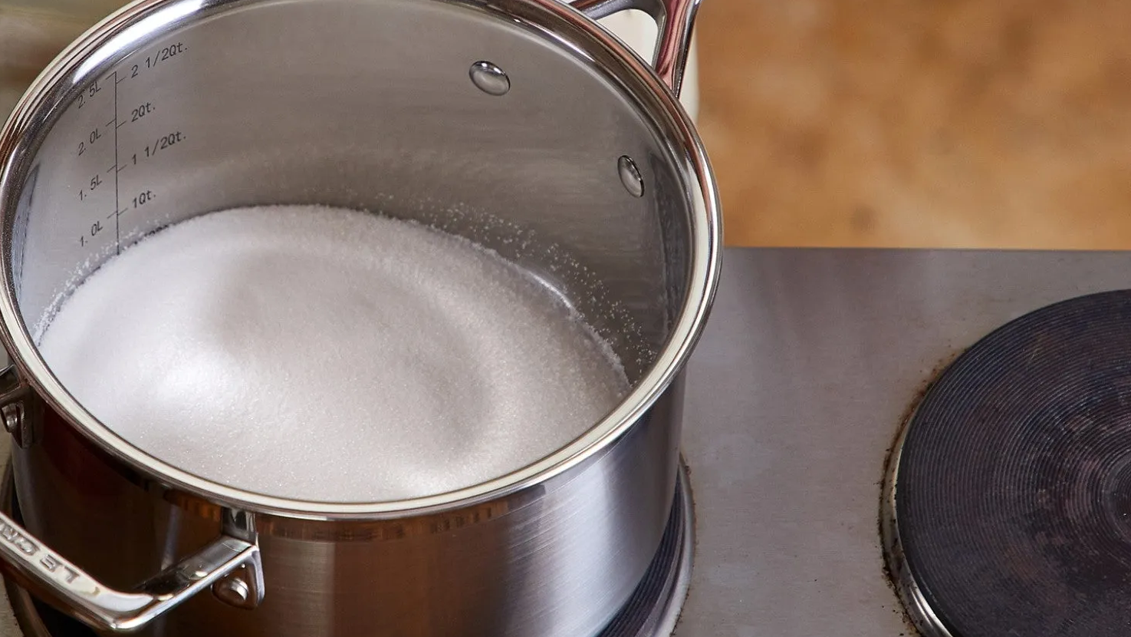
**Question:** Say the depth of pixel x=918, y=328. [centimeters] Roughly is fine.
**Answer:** Roughly 88 centimeters from the viewpoint.

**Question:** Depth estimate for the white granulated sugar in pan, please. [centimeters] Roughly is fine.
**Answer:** That's 82 centimeters.

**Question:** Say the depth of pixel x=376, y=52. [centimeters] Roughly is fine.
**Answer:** 83 centimeters.

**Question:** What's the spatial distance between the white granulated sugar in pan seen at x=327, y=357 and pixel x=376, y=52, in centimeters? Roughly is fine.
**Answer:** Roughly 10 centimeters.

